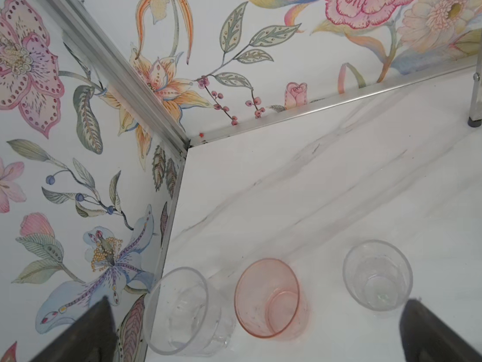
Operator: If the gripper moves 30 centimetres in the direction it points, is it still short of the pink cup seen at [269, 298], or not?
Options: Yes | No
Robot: No
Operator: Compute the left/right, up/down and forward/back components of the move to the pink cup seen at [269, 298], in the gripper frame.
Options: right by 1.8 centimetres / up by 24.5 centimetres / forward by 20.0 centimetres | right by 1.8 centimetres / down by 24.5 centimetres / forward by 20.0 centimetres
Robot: right by 1.8 centimetres / down by 24.5 centimetres / forward by 20.0 centimetres
